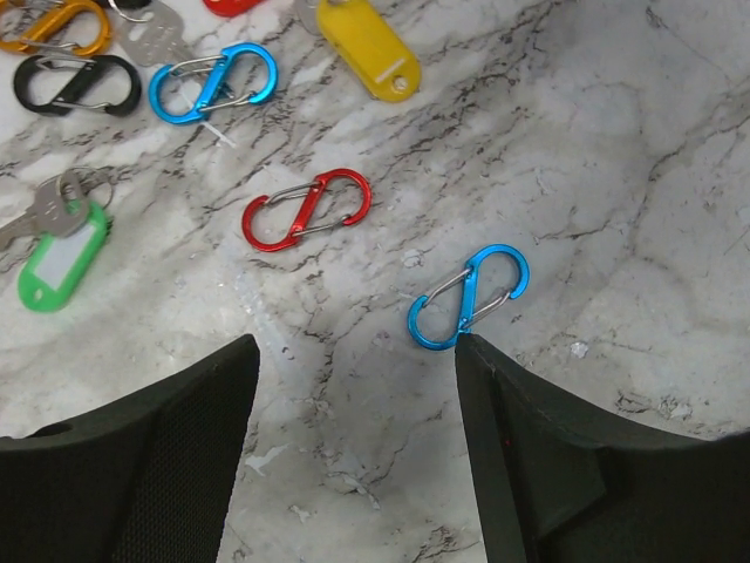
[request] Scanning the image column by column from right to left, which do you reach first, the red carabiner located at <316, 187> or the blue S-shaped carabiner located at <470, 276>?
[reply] the blue S-shaped carabiner
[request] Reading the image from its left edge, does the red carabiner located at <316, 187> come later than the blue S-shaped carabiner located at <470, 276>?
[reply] no
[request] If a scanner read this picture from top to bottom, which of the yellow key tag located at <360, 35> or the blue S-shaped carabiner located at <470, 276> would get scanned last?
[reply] the blue S-shaped carabiner
